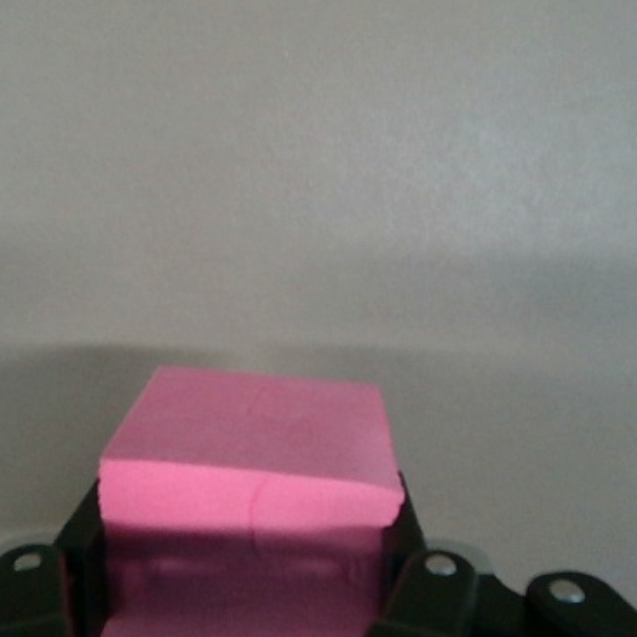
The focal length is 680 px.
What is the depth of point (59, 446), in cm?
26.4
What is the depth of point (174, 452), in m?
0.136
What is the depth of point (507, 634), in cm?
10.4
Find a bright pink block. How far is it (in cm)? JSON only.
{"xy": [250, 492], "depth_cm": 13.0}
